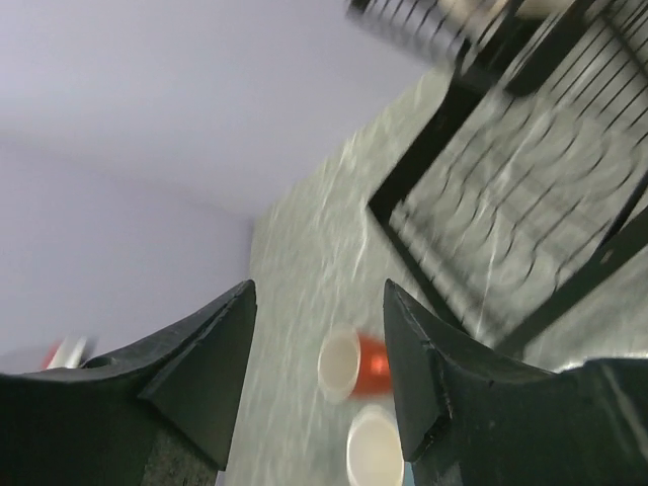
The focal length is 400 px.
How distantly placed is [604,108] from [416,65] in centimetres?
35.6

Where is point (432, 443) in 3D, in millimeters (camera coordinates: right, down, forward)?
(19, 38, 74)

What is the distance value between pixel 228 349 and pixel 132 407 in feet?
0.170

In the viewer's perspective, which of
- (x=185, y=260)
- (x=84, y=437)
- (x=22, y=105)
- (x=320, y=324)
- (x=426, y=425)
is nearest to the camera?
(x=84, y=437)

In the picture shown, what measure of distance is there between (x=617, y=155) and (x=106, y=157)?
0.969 m

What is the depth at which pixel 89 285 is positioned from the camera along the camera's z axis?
83.9 centimetres

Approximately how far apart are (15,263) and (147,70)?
1.524 ft

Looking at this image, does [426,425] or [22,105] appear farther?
[22,105]

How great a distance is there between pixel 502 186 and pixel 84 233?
0.856m

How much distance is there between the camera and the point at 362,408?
569 mm

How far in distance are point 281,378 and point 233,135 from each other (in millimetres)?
509

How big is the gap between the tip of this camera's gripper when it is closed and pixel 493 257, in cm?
34.9

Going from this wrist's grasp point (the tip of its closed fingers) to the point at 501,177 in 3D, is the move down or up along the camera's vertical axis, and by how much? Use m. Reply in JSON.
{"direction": "up", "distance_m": 0.092}

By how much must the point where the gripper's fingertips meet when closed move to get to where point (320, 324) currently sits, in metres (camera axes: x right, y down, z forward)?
(-0.016, 0.131, 0.564)

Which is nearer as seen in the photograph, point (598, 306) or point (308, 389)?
point (598, 306)

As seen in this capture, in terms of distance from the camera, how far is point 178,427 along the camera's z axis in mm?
78

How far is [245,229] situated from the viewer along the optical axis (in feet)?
3.710

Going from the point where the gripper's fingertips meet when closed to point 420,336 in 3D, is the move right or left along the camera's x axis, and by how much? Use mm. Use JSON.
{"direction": "right", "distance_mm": 26}

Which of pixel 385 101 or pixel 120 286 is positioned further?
pixel 120 286

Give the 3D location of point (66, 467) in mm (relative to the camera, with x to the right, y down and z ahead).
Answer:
(-35, 29, 51)

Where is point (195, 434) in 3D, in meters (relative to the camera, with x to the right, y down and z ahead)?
(-0.030, 0.043, 0.087)

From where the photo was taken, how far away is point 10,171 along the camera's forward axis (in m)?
0.835

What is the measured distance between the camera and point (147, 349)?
83 millimetres

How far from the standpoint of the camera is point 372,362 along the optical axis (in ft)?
1.479

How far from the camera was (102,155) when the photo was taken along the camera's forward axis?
0.913 m

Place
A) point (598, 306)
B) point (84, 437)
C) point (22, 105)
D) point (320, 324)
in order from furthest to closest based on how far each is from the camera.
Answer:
point (22, 105)
point (320, 324)
point (598, 306)
point (84, 437)

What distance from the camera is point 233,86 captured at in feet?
2.386
